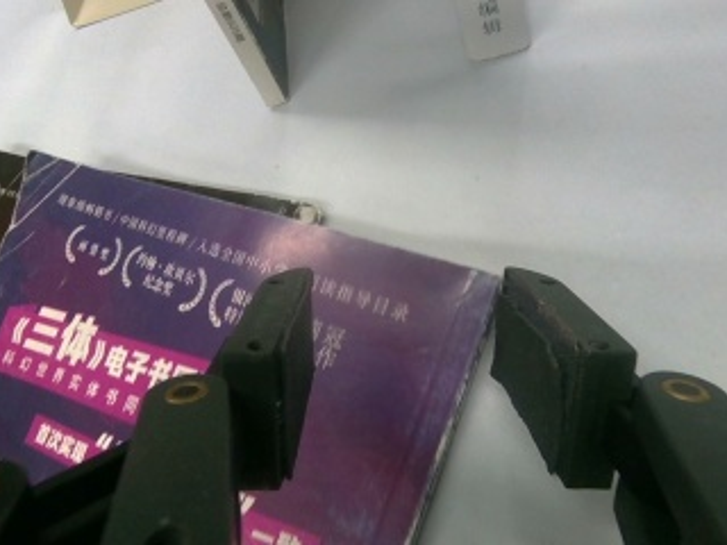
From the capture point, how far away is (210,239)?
5.90 inches

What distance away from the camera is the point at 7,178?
229mm

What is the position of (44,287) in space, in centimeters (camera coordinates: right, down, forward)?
(-11.3, 0.5, 17.3)

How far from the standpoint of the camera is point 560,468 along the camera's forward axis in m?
0.074

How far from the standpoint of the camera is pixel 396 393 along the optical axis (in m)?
0.115

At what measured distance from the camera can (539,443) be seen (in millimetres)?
79

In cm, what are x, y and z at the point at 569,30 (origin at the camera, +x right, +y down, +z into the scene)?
(5.5, -6.4, 13.0)

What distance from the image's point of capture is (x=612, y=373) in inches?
2.66

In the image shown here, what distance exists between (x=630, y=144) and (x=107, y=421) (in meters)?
0.156

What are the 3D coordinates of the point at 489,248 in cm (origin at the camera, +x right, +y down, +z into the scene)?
(3.1, -0.6, 12.3)

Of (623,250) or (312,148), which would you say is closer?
(623,250)

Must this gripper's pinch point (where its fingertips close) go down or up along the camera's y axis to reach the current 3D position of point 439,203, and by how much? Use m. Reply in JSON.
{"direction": "up", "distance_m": 0.025}

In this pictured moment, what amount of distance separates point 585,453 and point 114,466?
0.213ft

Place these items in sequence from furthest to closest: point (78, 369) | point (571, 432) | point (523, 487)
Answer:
1. point (78, 369)
2. point (523, 487)
3. point (571, 432)

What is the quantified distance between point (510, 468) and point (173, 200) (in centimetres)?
12.6

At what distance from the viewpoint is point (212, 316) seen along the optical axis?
0.438ft

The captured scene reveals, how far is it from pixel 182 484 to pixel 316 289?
0.081 meters

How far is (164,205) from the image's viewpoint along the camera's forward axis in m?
0.161

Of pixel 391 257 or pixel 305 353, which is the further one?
pixel 391 257

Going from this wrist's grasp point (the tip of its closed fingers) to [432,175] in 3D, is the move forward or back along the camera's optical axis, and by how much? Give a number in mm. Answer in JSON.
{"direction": "forward", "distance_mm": 24}

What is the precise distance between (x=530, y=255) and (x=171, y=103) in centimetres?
15.8

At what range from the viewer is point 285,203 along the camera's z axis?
0.151 meters

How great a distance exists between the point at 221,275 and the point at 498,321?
82 mm

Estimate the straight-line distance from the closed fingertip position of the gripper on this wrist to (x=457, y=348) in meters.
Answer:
0.017

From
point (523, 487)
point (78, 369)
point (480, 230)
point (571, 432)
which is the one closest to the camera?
point (571, 432)

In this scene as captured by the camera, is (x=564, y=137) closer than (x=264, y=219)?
Yes

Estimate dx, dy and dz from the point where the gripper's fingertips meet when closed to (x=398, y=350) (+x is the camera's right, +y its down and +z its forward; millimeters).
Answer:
(0, 12, 6)
